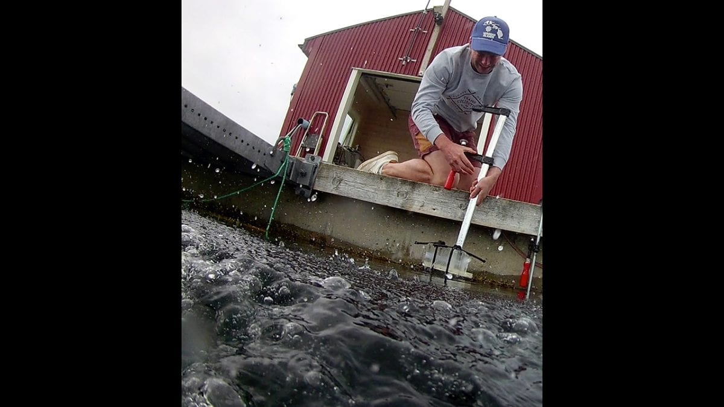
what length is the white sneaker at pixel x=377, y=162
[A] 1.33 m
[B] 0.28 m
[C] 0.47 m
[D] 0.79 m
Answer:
B
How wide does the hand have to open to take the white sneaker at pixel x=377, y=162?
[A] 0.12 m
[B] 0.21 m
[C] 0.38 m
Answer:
A
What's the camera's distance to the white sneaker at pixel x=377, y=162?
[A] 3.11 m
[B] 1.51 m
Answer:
A
